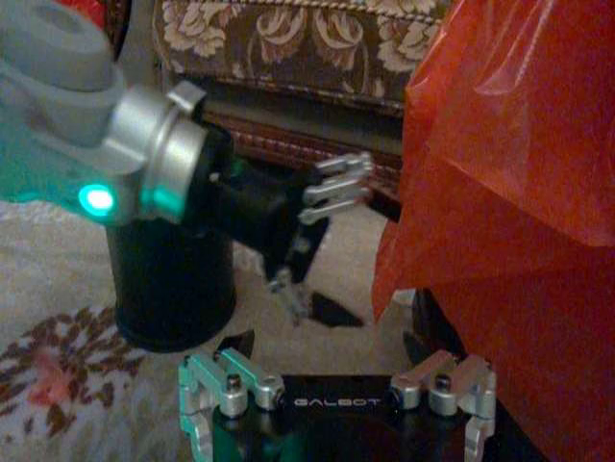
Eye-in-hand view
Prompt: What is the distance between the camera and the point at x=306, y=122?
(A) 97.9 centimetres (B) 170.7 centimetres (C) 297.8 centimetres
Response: A

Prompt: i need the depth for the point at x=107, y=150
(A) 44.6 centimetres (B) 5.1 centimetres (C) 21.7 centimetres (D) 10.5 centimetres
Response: C

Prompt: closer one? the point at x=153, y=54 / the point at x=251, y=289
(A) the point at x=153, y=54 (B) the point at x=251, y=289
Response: B

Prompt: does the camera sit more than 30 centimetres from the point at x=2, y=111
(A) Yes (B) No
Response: B

